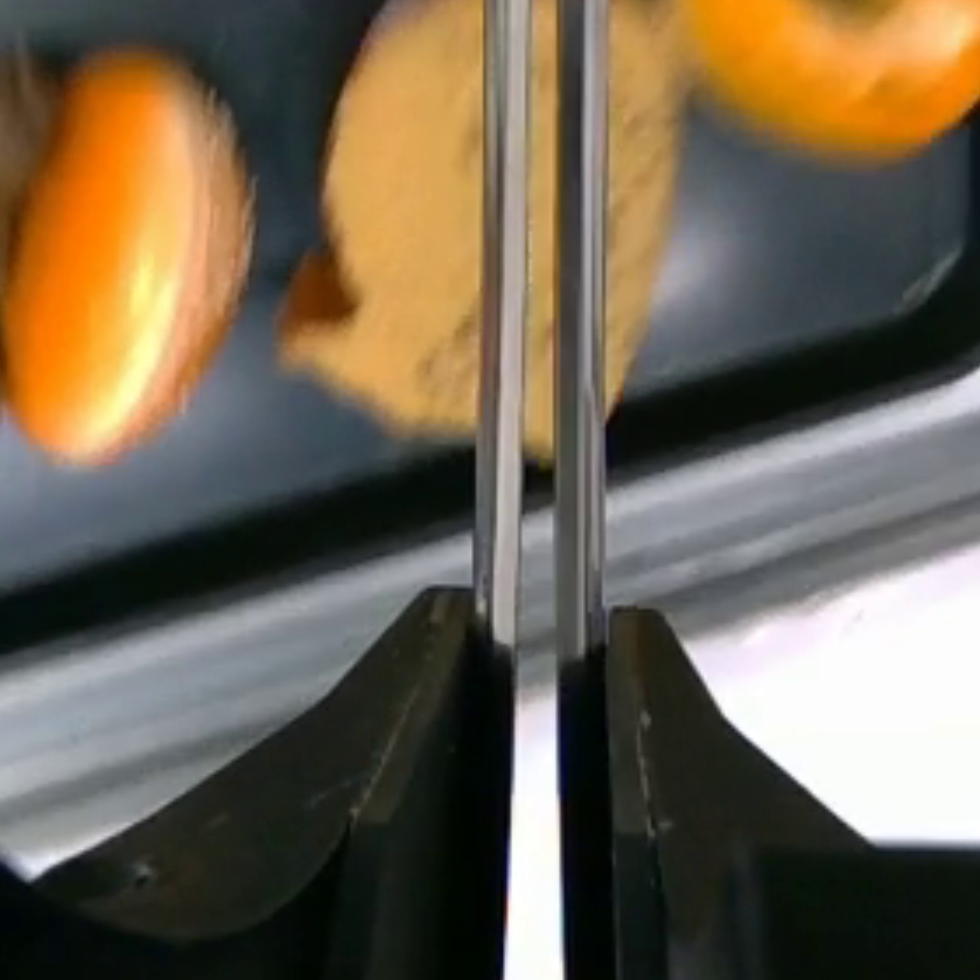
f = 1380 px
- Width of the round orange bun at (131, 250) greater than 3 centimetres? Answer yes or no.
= yes
